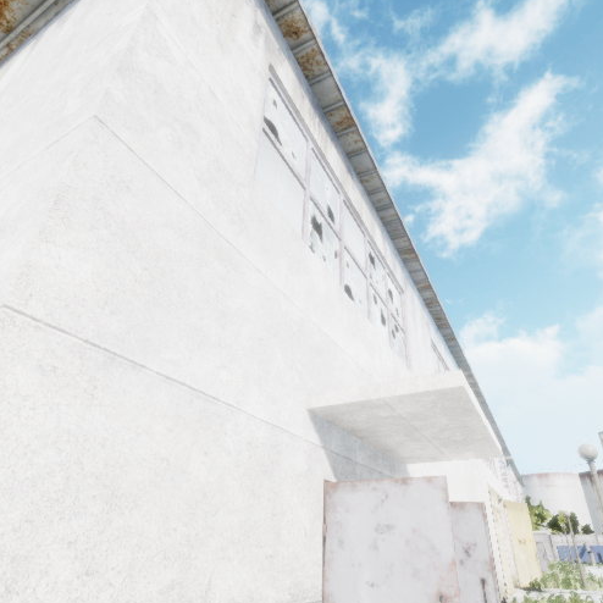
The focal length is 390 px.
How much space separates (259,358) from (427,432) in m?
2.36

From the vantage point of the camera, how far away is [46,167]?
97.6 inches

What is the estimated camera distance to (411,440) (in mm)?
4684

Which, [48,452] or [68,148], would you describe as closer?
[48,452]

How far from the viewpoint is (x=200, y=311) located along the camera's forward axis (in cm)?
284

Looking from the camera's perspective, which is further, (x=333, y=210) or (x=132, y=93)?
(x=333, y=210)

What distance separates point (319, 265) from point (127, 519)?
11.7 ft

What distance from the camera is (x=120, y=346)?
2197 millimetres

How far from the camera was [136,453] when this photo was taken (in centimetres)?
209

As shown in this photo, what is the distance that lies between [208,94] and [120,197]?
1.71 meters

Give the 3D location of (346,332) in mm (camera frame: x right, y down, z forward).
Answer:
(613, 437, 5214)

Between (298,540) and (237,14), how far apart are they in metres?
5.42

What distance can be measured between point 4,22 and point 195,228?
596cm

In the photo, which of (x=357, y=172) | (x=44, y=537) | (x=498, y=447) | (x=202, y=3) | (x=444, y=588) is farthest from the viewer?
(x=357, y=172)

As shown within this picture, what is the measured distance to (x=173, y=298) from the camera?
104 inches

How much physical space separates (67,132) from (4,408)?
70.5 inches

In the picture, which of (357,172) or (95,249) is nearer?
(95,249)

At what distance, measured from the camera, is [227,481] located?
8.54ft

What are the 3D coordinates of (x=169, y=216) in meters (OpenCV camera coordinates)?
(-0.91, -0.57, 2.82)

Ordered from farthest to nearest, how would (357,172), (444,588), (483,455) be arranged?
(357,172), (483,455), (444,588)

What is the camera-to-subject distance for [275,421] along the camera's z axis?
3.27 m

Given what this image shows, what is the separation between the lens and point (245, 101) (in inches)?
170

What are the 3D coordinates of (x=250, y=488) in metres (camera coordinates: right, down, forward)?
(-0.37, 1.39, 2.78)
